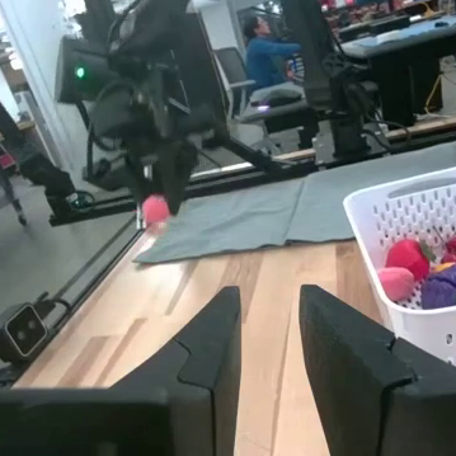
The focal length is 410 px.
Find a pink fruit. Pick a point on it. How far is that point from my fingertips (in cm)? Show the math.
Where the fingertips would meet: at (270, 300), depth ≈ 10.9 cm
Pink fruit: at (398, 280), depth ≈ 34.8 cm
Forward = object depth - fingertip depth = 34.8 - 10.9 = 23.9 cm
Right of the fingertips ≈ 13.1 cm
Down from the fingertips ≈ 2.4 cm
Distance = √(forward² + right² + down²) = √(23.9² + 13.1² + 2.4²) = 27.4 cm
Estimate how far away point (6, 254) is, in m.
3.476
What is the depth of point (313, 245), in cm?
49.8
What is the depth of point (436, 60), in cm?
100.1
